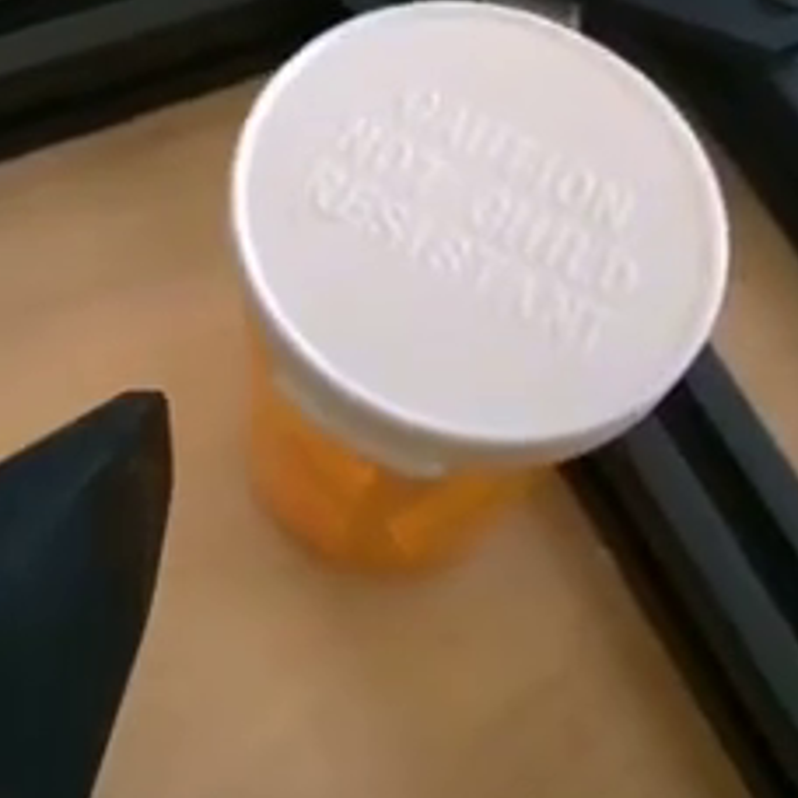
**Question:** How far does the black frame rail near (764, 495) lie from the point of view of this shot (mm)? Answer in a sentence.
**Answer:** From where the picture was taken, the black frame rail near (764, 495) is about 141 mm away.

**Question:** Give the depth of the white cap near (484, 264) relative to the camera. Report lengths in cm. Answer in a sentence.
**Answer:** Looking through the camera, the white cap near (484, 264) is about 9.7 cm away.

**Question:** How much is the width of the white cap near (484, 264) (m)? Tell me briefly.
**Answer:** The width of the white cap near (484, 264) is 0.044 m.

